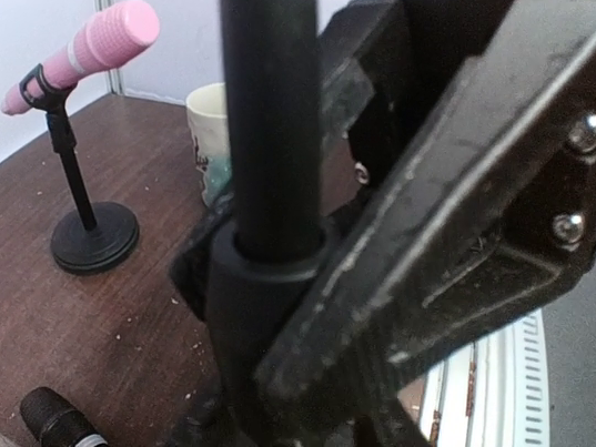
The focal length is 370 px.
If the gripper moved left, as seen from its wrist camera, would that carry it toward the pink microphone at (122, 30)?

yes

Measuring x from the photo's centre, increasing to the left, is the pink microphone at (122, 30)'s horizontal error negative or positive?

positive

